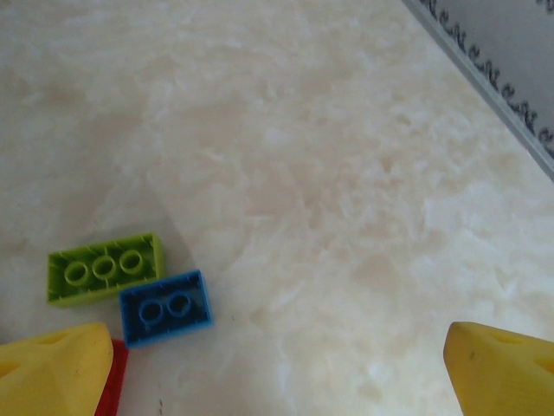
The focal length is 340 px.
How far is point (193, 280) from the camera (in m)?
0.204
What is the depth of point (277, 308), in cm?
21.8
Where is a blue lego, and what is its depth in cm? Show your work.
Position in the image: (166, 308)
Opposite edges: (156, 282), (171, 336)
Span in the image = sqrt((171 - 156)^2 + (336 - 282)^2) = 56 px
Real span: about 3.2 cm
Distance = focal length * real span / span in the image = 340 * 3.2 / 56 = 19.4 cm
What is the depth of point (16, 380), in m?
0.062
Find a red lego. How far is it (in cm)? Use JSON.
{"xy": [108, 403], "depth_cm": 18.1}
